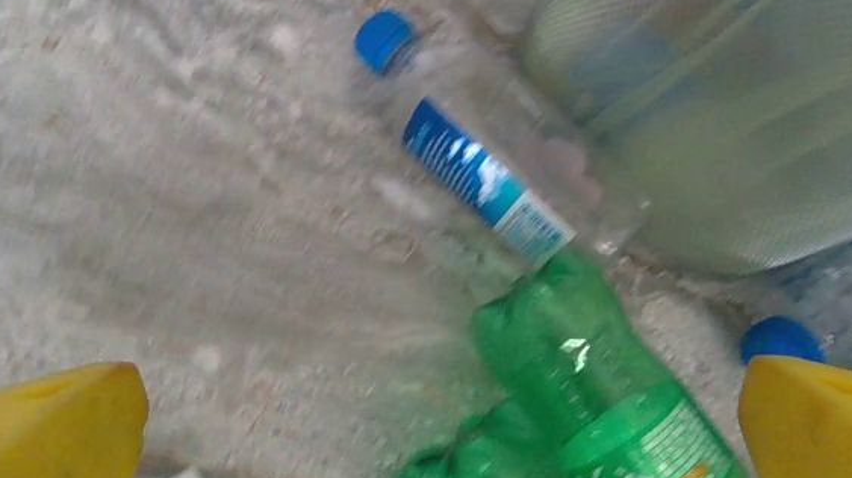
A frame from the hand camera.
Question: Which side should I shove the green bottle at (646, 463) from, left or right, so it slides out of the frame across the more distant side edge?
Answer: Right.

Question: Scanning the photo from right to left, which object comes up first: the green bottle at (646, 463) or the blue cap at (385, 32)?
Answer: The green bottle.

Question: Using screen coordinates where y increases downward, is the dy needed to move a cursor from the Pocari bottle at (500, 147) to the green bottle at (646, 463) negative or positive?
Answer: Positive.

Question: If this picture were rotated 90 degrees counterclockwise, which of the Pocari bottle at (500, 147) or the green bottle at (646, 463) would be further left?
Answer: The Pocari bottle.

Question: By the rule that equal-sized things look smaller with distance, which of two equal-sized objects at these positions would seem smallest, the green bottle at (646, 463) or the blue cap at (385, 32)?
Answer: The blue cap.

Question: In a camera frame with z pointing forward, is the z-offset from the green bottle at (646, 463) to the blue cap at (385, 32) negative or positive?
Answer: Positive.

